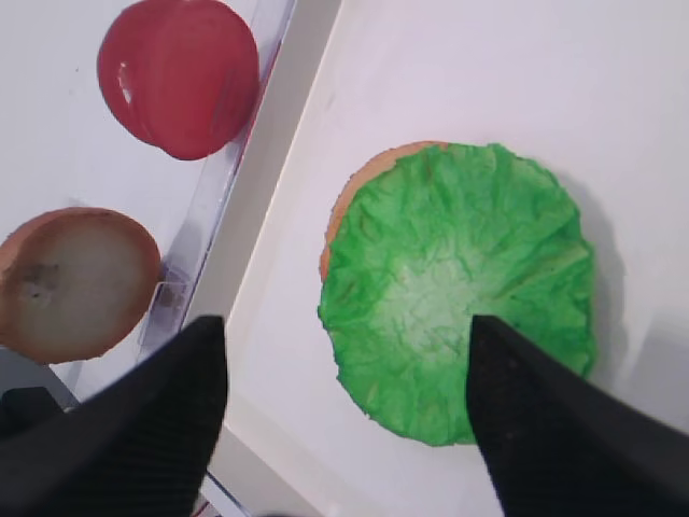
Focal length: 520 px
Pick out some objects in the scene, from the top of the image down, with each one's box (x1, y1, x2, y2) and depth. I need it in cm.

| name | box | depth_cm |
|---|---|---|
| white tray | [199, 0, 689, 517] | 20.7 |
| clear plastic container | [0, 0, 295, 399] | 44.5 |
| red toy tomato | [98, 0, 259, 159] | 26.0 |
| brown toy bun | [320, 141, 447, 281] | 23.9 |
| green toy lettuce | [319, 144, 596, 446] | 21.2 |
| brown toy bun | [0, 208, 160, 363] | 29.5 |

